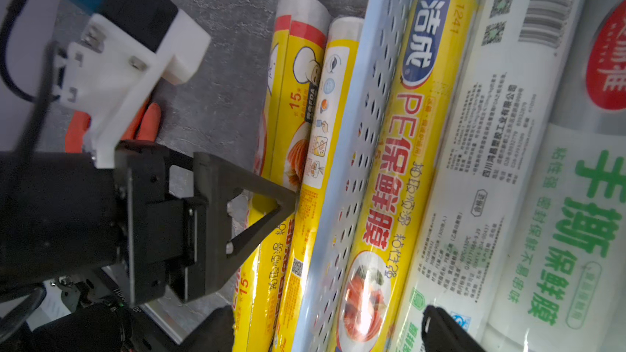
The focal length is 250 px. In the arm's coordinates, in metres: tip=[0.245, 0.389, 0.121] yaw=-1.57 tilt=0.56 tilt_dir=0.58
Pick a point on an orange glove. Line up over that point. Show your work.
Orange glove: at (143, 127)
Going straight down, the gripper lands at: (366, 270)
Gap right in the image ≈ -0.239 m
Gap up in the image ≈ 0.105 m
Image right, in the arm's axes = (cos(yaw), sin(yaw)) = (cos(-1.57), sin(-1.57)) = (0.001, -1.000)
Image up, in the arm's axes = (-sin(yaw), cos(yaw)) = (1.000, 0.001)
Move = gap right × image right + gap up × image up = -0.239 × (0.001, -1.000) + 0.105 × (1.000, 0.001) = (0.105, 0.239) m
New position = tip + move = (0.245, 0.389) + (0.105, 0.239) = (0.350, 0.628) m
Distance to move = √(0.105² + 0.239²) = 0.261 m
Lined up before the move (within 0.02 m)? 0.261 ≥ 0.02, so no
